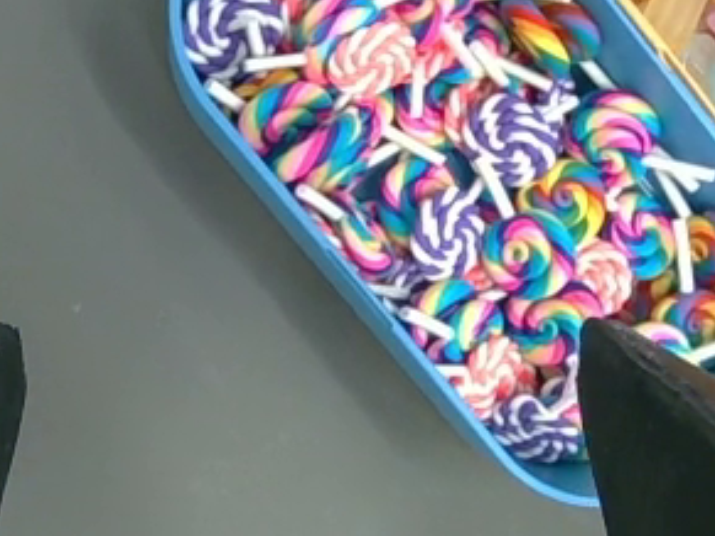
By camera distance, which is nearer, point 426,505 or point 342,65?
point 342,65

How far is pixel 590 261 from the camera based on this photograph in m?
0.27

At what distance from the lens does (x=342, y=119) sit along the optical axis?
23.0 centimetres

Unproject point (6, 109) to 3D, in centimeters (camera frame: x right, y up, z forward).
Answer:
(-9.7, 4.4, 25.6)

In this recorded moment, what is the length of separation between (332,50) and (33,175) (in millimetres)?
90

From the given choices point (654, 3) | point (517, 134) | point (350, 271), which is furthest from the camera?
point (654, 3)

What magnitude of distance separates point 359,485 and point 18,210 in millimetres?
125

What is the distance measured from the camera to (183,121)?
268mm

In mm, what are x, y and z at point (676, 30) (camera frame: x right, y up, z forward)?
(92, 69, 280)

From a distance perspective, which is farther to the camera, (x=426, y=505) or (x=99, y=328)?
(x=426, y=505)

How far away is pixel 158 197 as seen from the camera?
0.27m

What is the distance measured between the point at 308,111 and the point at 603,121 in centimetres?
8.3

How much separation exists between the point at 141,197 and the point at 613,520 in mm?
170

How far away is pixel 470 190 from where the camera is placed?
0.27 m

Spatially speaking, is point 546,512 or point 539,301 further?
point 546,512

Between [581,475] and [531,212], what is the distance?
0.244ft

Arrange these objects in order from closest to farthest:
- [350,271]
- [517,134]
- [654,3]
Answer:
1. [350,271]
2. [517,134]
3. [654,3]

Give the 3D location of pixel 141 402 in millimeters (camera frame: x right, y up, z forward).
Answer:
(-61, -37, 267)

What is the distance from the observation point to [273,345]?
276 mm

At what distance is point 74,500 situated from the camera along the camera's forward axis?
0.26 meters

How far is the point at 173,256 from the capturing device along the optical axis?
0.880 ft

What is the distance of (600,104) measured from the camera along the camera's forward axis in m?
0.27

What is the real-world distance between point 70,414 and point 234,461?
0.05 metres
